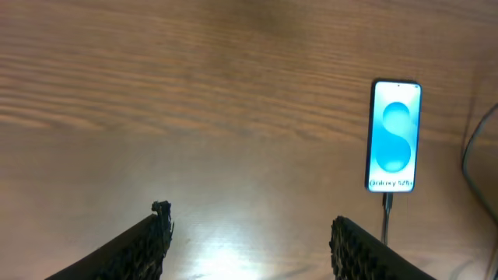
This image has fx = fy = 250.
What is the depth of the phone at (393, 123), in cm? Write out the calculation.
True size ≈ 16.0 cm
Endpoints: (389, 191), (397, 80)
Size in pixels = √((397 − 389)² + (191 − 80)²) = 111 px
Distance = focal length × true size ÷ size in pixels = 250 × 16.0 ÷ 111 = 36.0 cm
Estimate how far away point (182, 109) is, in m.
0.317
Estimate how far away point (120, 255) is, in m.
0.066
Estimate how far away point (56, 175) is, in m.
0.297
